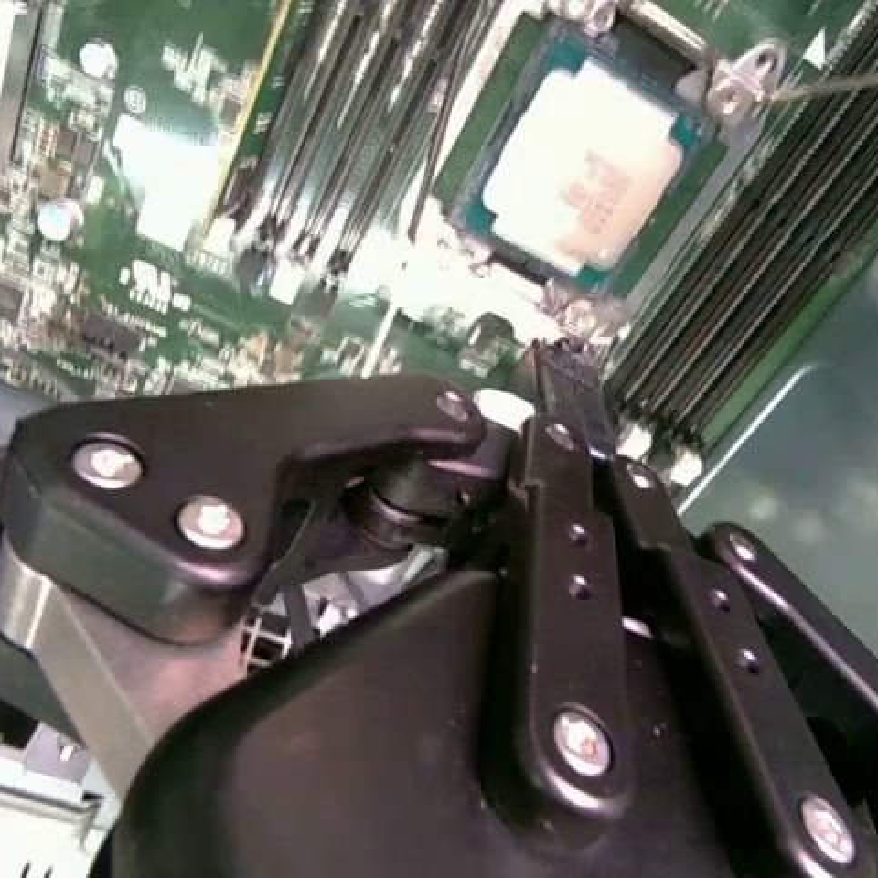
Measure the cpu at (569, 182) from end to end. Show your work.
Physical size ≈ 5.8 cm
Edges: (519, 266), (636, 70)
Size in the image = √((636 - 519)² + (266 - 70)²) = 228 px
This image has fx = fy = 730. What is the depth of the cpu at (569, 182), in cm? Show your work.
Depth = focal length × physical size / size in the image = 730 × 5.8 / 228 = 18.6 cm
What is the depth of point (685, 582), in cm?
9.6
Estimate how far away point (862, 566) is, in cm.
17.5
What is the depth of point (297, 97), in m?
0.183
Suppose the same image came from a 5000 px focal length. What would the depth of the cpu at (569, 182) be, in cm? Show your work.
Depth = focal length × physical size / size in the image = 5000 × 5.8 / 228 = 127.2 cm
